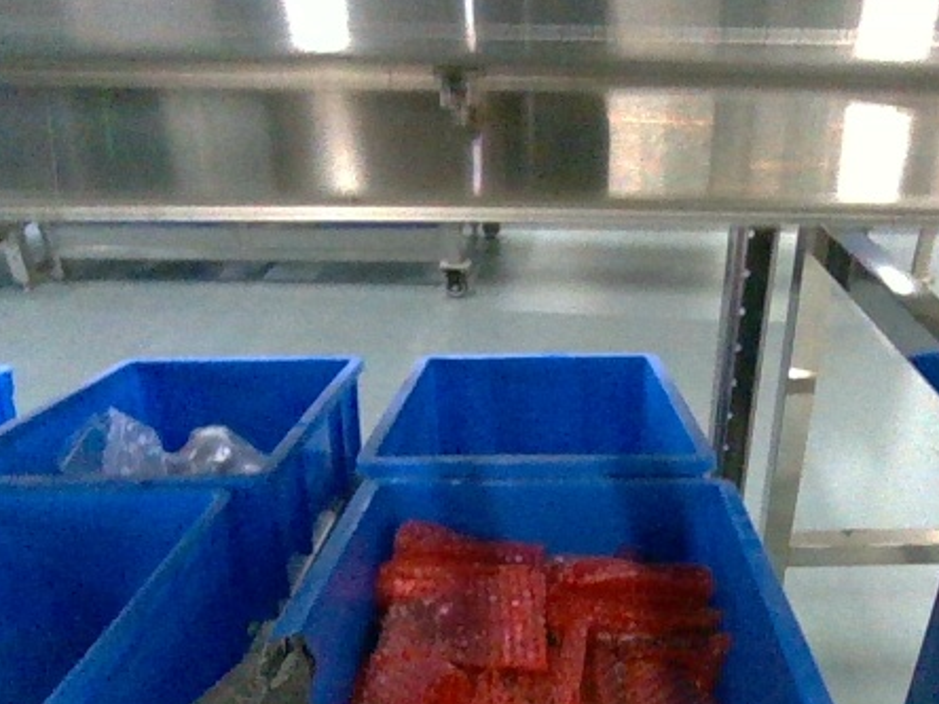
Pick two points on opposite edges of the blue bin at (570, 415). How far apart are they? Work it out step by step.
Real size ≈ 34.3 cm
Endpoints: (383, 417), (690, 415)
Apparent size = √((690 - 383)² + (417 - 415)²) = 307 px
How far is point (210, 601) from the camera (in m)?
0.736
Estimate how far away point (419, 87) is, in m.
0.221
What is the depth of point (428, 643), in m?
0.667
